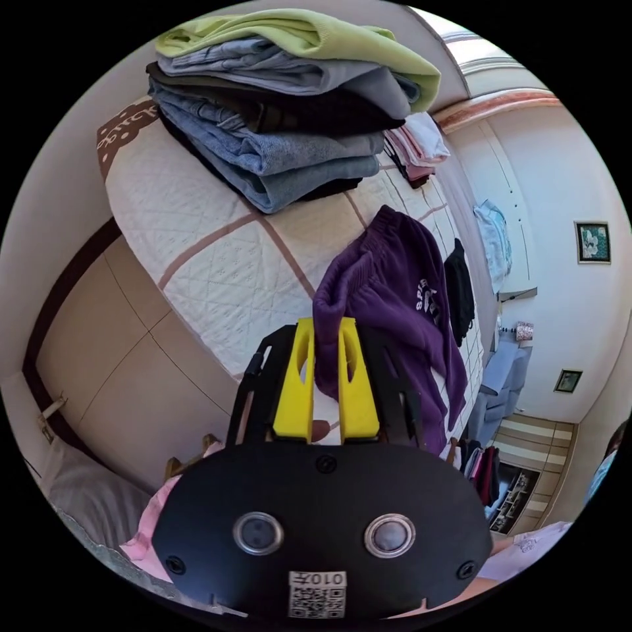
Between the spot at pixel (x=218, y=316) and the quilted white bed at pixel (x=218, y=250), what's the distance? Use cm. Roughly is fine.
That's roughly 8 cm.
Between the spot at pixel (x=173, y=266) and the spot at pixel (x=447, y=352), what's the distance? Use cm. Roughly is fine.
That's roughly 61 cm.
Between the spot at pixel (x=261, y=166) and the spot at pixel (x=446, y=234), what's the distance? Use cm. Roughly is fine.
That's roughly 72 cm.
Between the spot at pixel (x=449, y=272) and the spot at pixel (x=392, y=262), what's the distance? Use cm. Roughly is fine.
That's roughly 37 cm.
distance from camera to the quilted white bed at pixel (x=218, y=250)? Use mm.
The quilted white bed at pixel (x=218, y=250) sits about 189 mm away.
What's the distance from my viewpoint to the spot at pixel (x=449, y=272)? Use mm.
Estimated at 505 mm.
